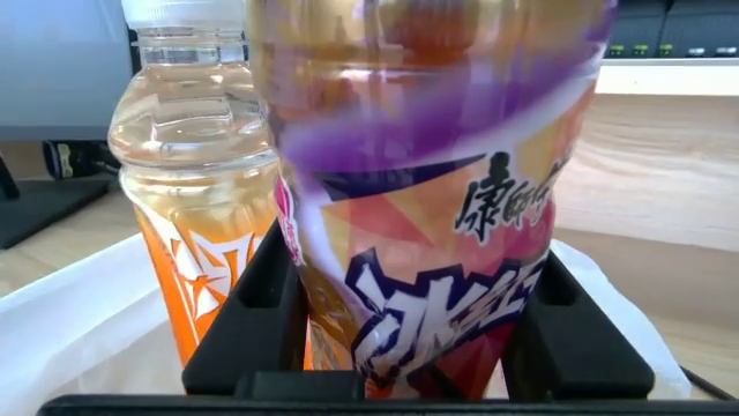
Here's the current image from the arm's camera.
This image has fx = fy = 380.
**Question:** How far into the scene is the orange bottle near (189,208), counting from the camera?
Options: 5.2 in | 2.3 in | 3.5 in | 1.5 in
**Answer:** 5.2 in

**Question:** what depth is the point at (164,273) at
Options: 6.1 in | 10.4 in
**Answer:** 6.1 in

**Question:** Is the point at (162,217) nearer the camera than the point at (538,317) is?
Options: Yes | No
**Answer:** No

**Question:** Going by depth from the camera, is the point at (163,142) the nearer one relative to the point at (382,356)?
Options: No | Yes
**Answer:** No

**Question:** Between the orange bottle near (189,208) and the point at (382,356), how far is it?
Options: 3.5 in | 10.8 in | 6.2 in
**Answer:** 3.5 in

**Question:** How far is the point at (468,299) from me, looking through this camera?
Options: 1.3 in | 2.9 in
**Answer:** 2.9 in

